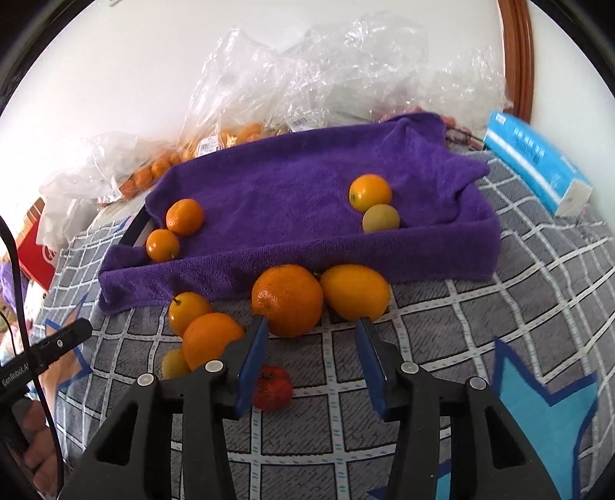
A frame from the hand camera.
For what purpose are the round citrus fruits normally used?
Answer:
Eating or making juice
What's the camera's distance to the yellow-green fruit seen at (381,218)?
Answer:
0.153 meters
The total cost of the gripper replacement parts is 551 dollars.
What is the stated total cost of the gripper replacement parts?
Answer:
The stated total cost is 551 dollars.
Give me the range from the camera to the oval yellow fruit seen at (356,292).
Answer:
0.121 meters
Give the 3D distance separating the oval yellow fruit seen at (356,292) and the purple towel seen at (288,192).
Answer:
0.145 meters
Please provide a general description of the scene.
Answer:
A robotic or hand-held gripper is positioned above a surface covered with a grey, grid-patterned cloth decorated with blue stars. Various fruits lie on the cloth and on folded fabric, while clear plastic bags and a blue and white package rest near a pale wall.
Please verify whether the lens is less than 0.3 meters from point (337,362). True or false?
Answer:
true
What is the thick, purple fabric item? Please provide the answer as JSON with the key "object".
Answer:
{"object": "towel"}
